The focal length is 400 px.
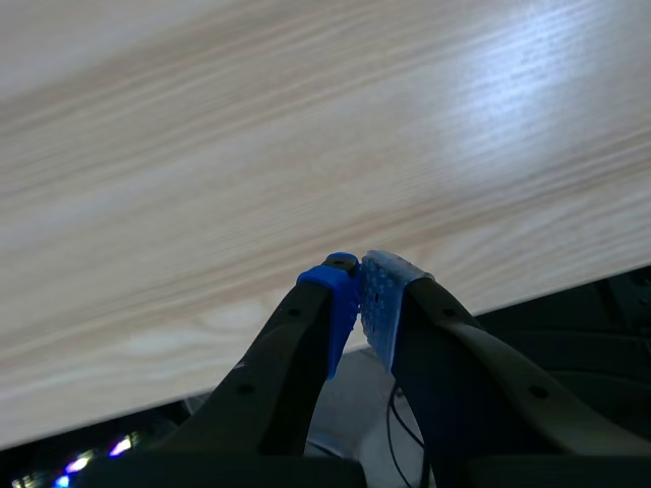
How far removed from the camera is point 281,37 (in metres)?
0.215

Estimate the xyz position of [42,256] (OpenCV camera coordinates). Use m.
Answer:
(-0.161, 0.002, 0.222)

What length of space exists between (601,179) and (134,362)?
234 mm

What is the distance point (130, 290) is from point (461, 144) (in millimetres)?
180

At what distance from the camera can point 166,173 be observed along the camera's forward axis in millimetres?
215

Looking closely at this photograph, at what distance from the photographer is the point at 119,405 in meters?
0.198

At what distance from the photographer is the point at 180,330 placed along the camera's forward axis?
0.198 metres

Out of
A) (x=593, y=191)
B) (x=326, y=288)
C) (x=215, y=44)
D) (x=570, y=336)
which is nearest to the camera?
(x=326, y=288)

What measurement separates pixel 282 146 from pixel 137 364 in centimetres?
13.2

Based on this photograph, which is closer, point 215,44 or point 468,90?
point 468,90

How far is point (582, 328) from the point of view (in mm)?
367

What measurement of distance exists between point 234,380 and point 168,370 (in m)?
0.147

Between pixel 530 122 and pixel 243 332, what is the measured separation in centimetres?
16.5

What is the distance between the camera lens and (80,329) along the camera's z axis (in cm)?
21.0

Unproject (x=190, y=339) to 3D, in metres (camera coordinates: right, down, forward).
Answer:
(-0.068, 0.043, 0.196)

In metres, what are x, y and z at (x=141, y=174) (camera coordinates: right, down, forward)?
(-0.102, -0.043, 0.218)

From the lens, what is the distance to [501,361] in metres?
0.072

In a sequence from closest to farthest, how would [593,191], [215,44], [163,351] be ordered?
[593,191] < [163,351] < [215,44]

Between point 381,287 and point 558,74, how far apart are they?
14.7 cm

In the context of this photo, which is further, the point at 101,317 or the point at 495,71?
the point at 101,317

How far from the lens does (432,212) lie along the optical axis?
0.600ft

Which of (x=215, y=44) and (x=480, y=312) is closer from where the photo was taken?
(x=480, y=312)

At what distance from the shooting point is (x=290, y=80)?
8.23 inches
